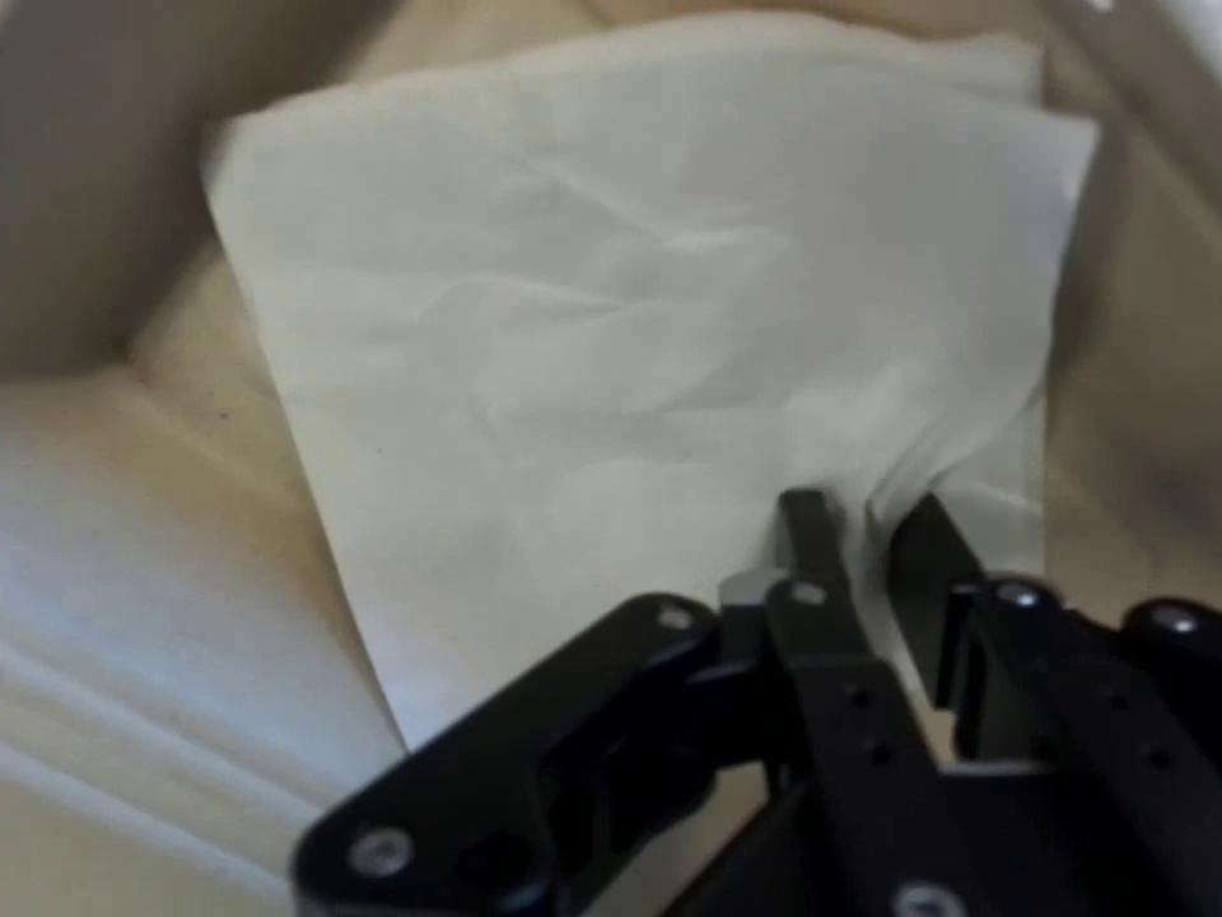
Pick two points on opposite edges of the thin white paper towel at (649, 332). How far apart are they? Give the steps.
Real span ≈ 12.8 cm
Edges: (296, 439), (1073, 205)
Span in the image = √((1073 - 296)² + (439 - 205)²) = 811 px
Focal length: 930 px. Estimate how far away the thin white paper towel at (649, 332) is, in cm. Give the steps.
Distance from the camera = focal length · real span / span in the image = 930 · 12.8 / 811 = 14.7 cm
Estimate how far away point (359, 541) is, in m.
0.165
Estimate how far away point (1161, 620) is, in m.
0.120
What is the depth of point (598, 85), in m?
0.138
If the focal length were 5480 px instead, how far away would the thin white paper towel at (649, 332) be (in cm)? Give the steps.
Distance from the camera = focal length · real span / span in the image = 5480 · 12.8 / 811 = 86.5 cm
